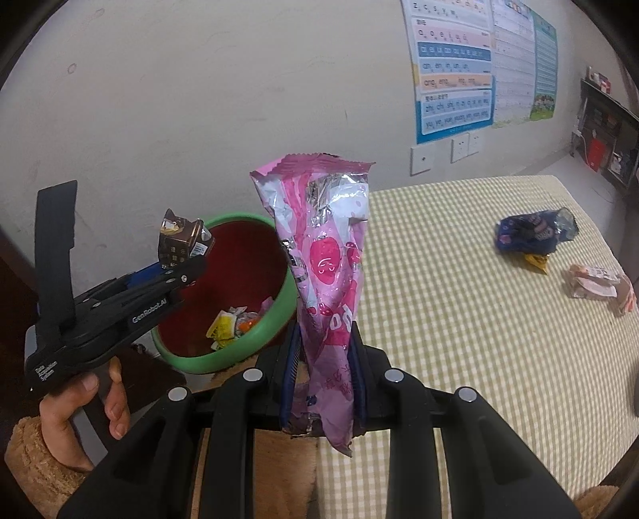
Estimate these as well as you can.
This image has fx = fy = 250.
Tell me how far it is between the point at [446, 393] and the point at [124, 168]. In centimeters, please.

approx. 53 cm

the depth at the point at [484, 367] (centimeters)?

approx. 19 cm

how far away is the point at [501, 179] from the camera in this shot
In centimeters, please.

approx. 34 cm

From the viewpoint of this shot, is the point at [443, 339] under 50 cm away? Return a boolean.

true

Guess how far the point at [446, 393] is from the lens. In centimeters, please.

approx. 7 cm

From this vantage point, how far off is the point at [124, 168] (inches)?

approx. 13 in

